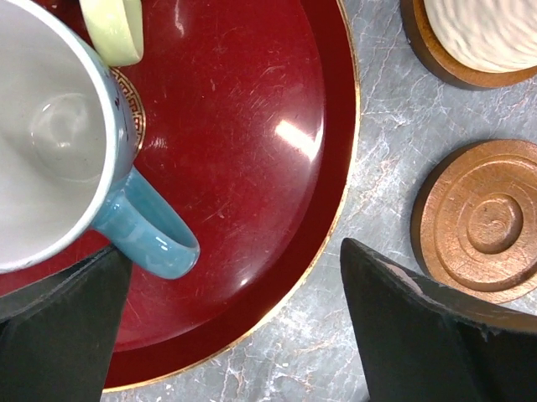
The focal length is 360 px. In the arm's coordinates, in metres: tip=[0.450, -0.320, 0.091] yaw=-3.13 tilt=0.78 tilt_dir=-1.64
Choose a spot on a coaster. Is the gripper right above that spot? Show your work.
Coaster: pixel (493, 217)
Going straight down, the gripper lands at: (226, 220)
Offset right in the picture ≈ 0.176 m
Offset up in the picture ≈ -0.003 m
Picture right, in the arm's axes = (cos(yaw), sin(yaw)) = (cos(-3.13), sin(-3.13)) = (-1.000, -0.012)
Picture up, in the arm's axes = (-sin(yaw), cos(yaw)) = (0.012, -1.000)
Move = offset right · picture right + offset up · picture up = 0.176 · (-1.000, -0.012) + (-0.003) · (0.012, -1.000) = (-0.176, 0.001) m
New position = tip + move = (0.450, -0.320) + (-0.176, 0.001) = (0.274, -0.319) m
Distance to move = √((-0.176)² + 0.001²) = 0.176 m
Lined up (within 0.02 m)? 0.176 ≥ 0.02, so no
